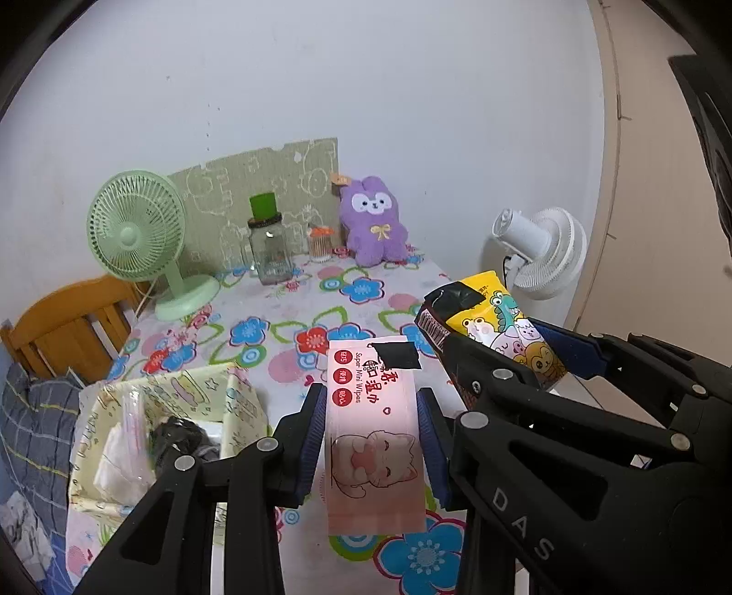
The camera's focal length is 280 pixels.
Input: Tell me if point <267, 426> is nearer to the camera than 10cm. (yes/no)
Output: no
Input: Which has the larger distance to the camera, point <253, 135> or point <521, 349>?
Output: The more distant is point <253, 135>.
Input: Tell me how far into the scene point <218, 184> sits, measured from the camera.
Output: It's roughly 56.3cm from the lens.
Input: Is point <272, 352> out past 30cm from the camera? (yes/no)
Output: yes
Input: Compute the depth of point <245, 398> in camera coordinates.
Output: Approximately 23.5cm.
Input: How far from the camera would you say point <319, 499> is?
Output: Roughly 21.3cm.
